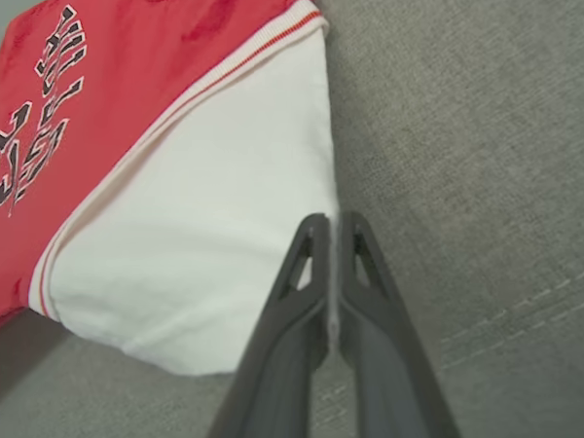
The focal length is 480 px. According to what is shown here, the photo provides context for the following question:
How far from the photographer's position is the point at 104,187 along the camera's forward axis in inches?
7.44

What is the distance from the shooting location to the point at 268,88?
0.164 meters

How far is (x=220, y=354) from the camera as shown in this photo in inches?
5.99

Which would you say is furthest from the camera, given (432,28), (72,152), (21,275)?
(72,152)

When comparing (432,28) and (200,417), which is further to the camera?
(200,417)

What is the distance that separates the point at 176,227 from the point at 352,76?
0.258 feet

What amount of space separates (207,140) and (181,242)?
37 mm

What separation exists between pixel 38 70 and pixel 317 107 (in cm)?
28.5

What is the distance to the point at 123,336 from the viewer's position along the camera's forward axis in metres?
0.175

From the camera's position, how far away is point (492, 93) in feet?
0.435

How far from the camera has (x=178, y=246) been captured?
0.161 meters

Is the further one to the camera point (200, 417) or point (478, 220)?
point (200, 417)

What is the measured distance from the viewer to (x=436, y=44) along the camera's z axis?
145 mm

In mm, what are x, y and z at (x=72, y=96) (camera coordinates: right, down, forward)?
(-126, -70, 278)

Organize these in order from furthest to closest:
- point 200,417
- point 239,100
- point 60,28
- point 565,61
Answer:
point 60,28, point 200,417, point 239,100, point 565,61

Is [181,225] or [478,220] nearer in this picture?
[478,220]

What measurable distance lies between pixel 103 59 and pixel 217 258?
0.169 m

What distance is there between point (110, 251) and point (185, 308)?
0.040 meters

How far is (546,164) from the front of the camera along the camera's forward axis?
0.124m

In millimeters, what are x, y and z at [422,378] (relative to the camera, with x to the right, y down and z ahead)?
(17, 21, 65)

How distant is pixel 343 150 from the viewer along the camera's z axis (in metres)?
0.161

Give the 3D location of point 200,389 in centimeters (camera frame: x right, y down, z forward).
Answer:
(-3.5, 6.6, 19.3)

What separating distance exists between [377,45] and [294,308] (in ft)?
0.365
